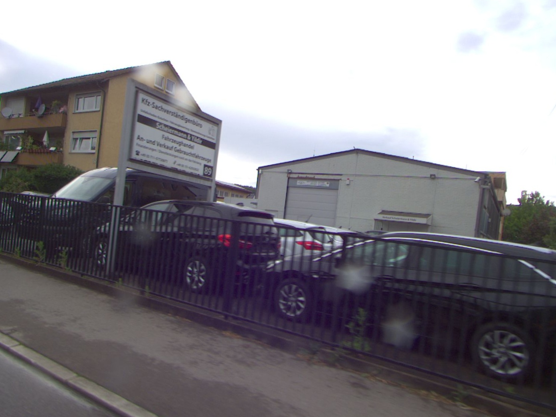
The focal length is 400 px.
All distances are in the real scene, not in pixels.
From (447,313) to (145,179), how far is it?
28.6ft

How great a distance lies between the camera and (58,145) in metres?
28.6

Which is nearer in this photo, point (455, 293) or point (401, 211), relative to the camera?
point (455, 293)

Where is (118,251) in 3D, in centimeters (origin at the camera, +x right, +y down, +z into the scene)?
(-265, 68, 643)

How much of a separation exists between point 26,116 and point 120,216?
31071 mm

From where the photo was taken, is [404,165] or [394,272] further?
[404,165]

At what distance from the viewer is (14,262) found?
7729mm

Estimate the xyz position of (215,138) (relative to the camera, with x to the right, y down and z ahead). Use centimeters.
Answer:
(-152, -161, 956)

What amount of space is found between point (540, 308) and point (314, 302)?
8.65ft

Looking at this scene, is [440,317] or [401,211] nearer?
[440,317]

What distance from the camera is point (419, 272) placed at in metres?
4.88

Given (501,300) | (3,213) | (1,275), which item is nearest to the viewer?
(501,300)

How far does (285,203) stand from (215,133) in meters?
19.4

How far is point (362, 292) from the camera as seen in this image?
4266 mm

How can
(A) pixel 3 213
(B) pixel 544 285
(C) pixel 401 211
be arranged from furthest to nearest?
(C) pixel 401 211
(A) pixel 3 213
(B) pixel 544 285

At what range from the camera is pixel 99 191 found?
1165 centimetres

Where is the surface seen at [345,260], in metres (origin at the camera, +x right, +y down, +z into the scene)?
(0.76, 0.57, 4.46)

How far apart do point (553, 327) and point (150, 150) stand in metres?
6.92

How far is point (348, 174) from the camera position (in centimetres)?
2656

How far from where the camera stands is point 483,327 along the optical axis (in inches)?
179

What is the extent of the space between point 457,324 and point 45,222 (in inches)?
288

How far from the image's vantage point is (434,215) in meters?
23.6

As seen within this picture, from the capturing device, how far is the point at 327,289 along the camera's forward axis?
541 cm
